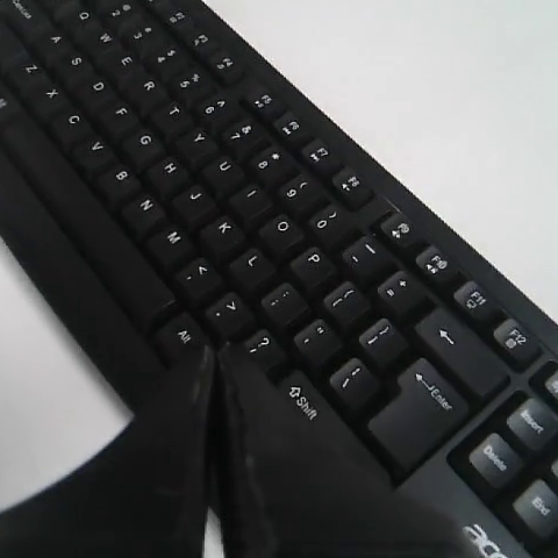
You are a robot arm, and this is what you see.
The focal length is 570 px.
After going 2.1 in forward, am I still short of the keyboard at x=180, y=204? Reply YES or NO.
YES
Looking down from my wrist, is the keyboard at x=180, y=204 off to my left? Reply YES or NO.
YES
